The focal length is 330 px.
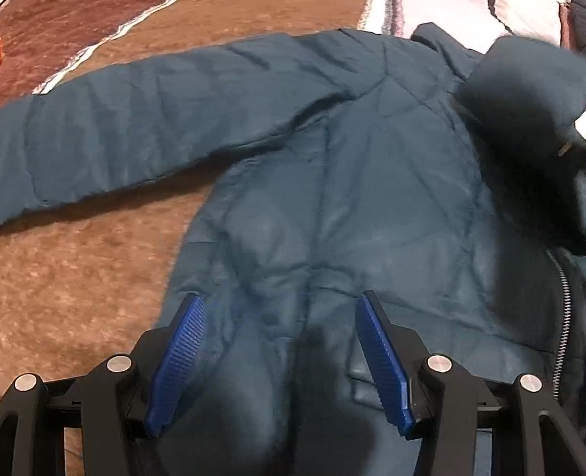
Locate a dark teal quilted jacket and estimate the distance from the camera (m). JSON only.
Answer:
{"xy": [361, 201], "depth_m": 0.194}

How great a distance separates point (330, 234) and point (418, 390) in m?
0.117

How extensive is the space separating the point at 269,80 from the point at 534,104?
0.663 feet

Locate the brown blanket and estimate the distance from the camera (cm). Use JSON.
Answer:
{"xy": [66, 297], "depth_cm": 16.8}

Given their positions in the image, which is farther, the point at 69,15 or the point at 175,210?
the point at 69,15

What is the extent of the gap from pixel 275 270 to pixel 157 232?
0.088 meters

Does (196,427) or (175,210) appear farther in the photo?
(175,210)

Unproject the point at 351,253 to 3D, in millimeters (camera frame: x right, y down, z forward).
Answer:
(32, 8, 176)

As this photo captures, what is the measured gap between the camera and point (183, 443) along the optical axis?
0.369 feet

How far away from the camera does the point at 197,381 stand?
0.427 feet

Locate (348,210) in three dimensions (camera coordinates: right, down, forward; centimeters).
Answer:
(3.2, -1.6, 19.0)

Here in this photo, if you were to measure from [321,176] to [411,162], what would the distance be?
6.8 cm

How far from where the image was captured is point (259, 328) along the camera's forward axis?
5.94 inches

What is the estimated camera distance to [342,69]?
27.1 centimetres

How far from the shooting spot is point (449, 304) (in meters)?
0.170

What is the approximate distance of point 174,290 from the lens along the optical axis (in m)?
0.151

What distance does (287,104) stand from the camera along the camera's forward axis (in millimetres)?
211

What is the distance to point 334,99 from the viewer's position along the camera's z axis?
235mm

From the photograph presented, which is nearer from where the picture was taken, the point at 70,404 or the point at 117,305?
the point at 70,404
